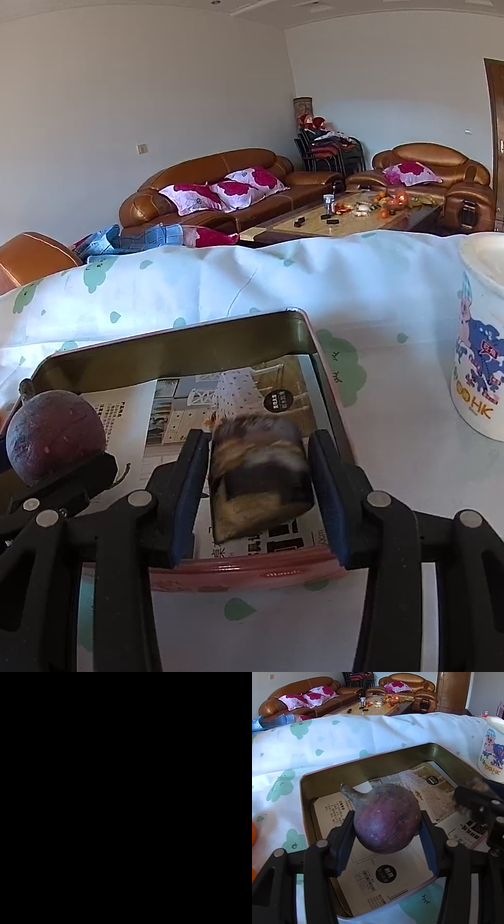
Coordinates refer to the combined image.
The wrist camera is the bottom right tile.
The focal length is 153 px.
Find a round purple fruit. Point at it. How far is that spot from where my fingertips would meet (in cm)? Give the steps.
Where the fingertips would meet: at (386, 815), depth ≈ 13.1 cm
Round purple fruit: at (388, 817), depth ≈ 8.5 cm
Ahead = object depth - fingertip depth = 8.5 - 13.1 = -4.6 cm
Right of the fingertips ≈ 0.1 cm
Down from the fingertips ≈ -1.1 cm
Straight-line distance = √(ahead² + right² + down²) = √((-4.6)² + 0.1² + (-1.1)²) = 4.7 cm
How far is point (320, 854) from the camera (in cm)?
6.5
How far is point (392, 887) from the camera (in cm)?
11.0
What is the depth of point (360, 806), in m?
0.10
